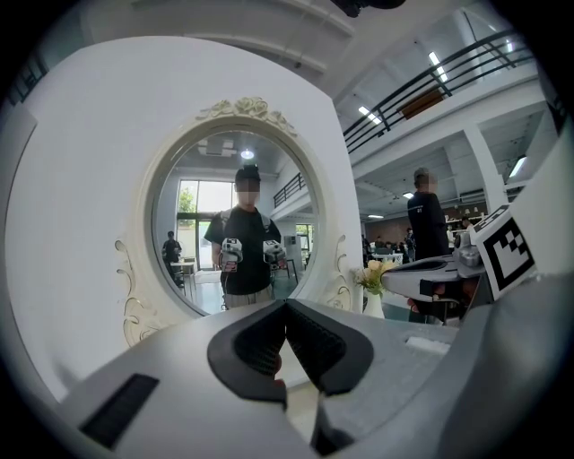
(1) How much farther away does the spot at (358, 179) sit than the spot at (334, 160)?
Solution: 2037 mm
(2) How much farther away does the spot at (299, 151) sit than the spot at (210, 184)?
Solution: 73 mm
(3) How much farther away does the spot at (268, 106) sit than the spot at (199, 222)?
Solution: 45 mm
